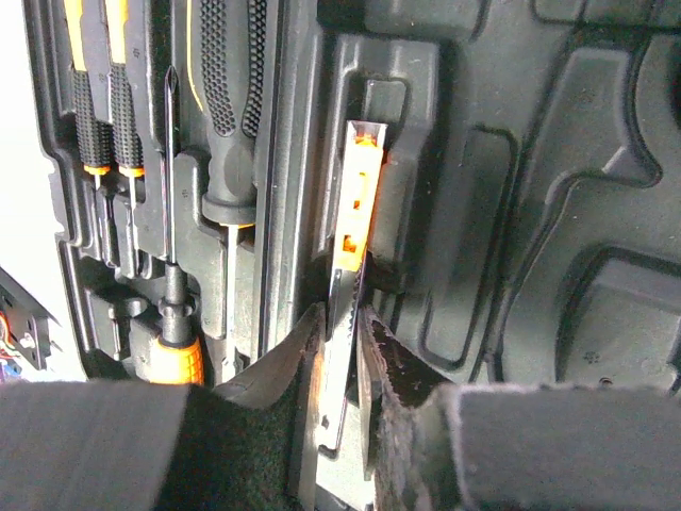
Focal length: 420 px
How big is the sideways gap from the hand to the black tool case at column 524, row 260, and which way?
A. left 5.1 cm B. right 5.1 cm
B.
